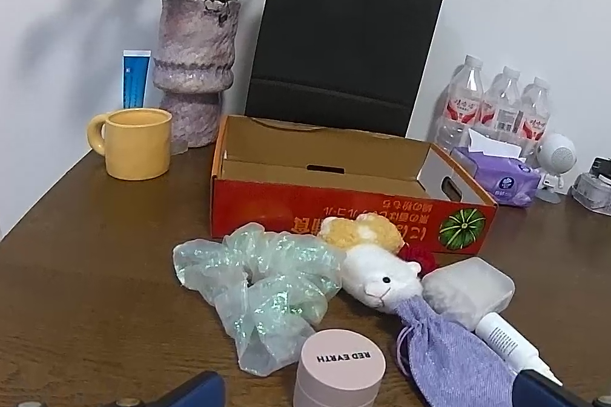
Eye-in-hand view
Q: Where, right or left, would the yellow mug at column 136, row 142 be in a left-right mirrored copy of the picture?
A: Right
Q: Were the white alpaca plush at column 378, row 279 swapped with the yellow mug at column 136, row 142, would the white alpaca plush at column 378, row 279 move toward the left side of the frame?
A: Yes
